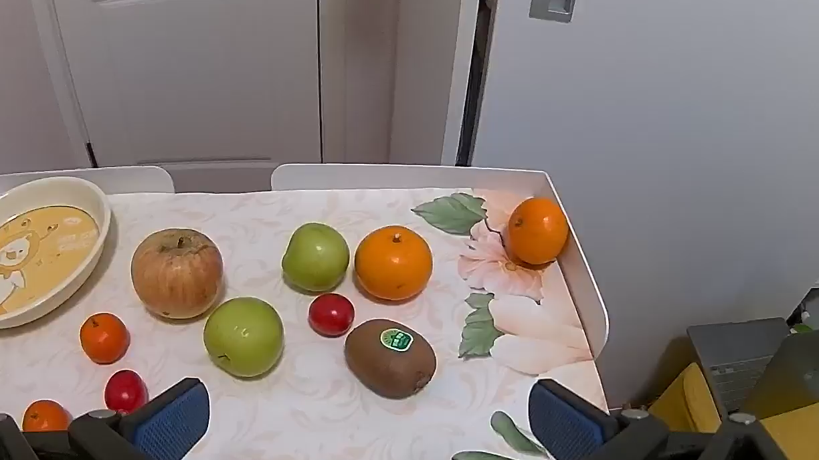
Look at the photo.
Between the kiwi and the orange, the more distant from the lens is the orange.
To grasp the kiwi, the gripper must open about 6 centimetres.
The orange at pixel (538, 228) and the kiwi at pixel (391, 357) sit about 18 centimetres from each other.
